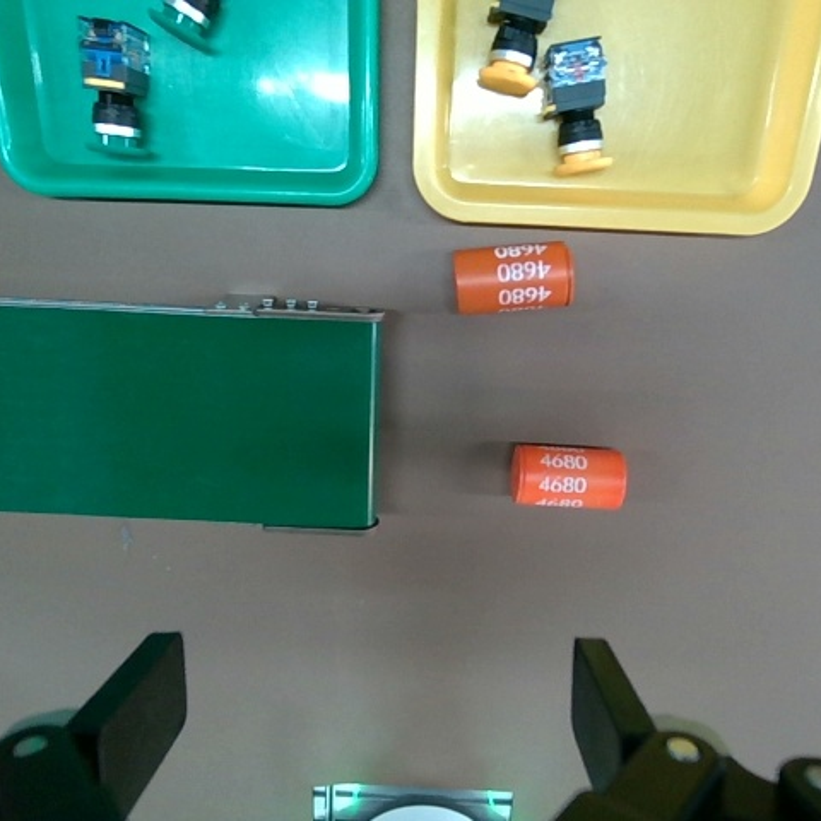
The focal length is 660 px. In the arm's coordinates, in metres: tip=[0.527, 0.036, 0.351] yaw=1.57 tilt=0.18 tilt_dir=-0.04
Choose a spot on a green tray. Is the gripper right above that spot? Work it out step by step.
Green tray: pixel (265, 118)
Where the gripper would land: (412, 353)
Error right in the image: about -0.098 m
Error up in the image: about 0.166 m
Image right, in the arm's axes = (cos(yaw), sin(yaw)) = (cos(1.57), sin(1.57)) = (0.001, 1.000)
Image up, in the arm's axes = (-sin(yaw), cos(yaw)) = (-1.000, 0.001)
Move = error right * image right + error up * image up = -0.098 * (0.001, 1.000) + 0.166 * (-1.000, 0.001) = (-0.166, -0.098) m
Target = tip + move = (0.527, 0.036) + (-0.166, -0.098) = (0.361, -0.062) m
Distance to move = sqrt((-0.166)^2 + (-0.098)^2) = 0.193 m
Lined up (within 0.02 m)? 0.193 >= 0.02, so no
